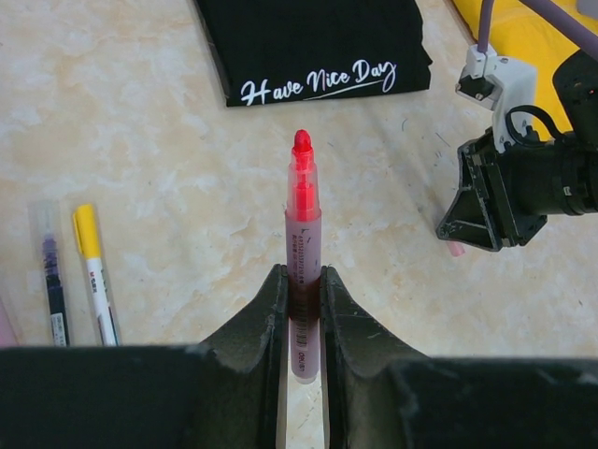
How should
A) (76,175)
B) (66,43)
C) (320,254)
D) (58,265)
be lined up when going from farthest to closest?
(66,43) → (76,175) → (58,265) → (320,254)

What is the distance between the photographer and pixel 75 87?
0.337 meters

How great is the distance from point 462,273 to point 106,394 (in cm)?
44.3

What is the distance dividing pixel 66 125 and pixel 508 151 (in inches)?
14.11

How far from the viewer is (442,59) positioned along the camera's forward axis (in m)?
0.518

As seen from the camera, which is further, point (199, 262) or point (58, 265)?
point (199, 262)

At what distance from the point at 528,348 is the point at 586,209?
208 millimetres

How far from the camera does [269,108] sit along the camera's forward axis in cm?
40.0

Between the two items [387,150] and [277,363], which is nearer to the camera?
[277,363]

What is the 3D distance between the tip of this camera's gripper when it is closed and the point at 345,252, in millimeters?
240

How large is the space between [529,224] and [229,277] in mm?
260

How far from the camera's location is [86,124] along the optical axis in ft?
1.088

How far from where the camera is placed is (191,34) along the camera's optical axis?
392 mm

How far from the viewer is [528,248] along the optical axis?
0.476 meters

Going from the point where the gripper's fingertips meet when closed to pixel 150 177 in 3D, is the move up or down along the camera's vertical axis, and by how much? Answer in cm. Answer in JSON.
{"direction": "up", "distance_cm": 5.9}

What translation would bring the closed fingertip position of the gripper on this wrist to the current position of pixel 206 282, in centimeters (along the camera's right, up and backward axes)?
(-7.8, -2.8, -18.1)

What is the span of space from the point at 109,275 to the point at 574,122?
1.113 ft

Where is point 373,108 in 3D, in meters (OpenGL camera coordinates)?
(0.083, 0.130, -0.450)

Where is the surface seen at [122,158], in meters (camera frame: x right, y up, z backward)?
(-0.145, 0.054, -0.334)

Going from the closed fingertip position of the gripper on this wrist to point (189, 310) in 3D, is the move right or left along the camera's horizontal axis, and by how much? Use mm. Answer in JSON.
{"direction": "left", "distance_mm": 89}

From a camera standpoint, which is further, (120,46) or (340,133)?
(340,133)

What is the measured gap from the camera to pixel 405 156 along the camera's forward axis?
0.447 meters

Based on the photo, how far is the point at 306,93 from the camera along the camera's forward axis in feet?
1.308

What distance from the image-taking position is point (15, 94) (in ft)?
1.044

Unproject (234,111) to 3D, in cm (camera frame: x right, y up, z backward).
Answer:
(-6.1, 10.7, -38.5)

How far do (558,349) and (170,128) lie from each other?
0.474 m

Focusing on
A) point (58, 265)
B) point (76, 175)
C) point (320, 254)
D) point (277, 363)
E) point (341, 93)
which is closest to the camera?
point (277, 363)
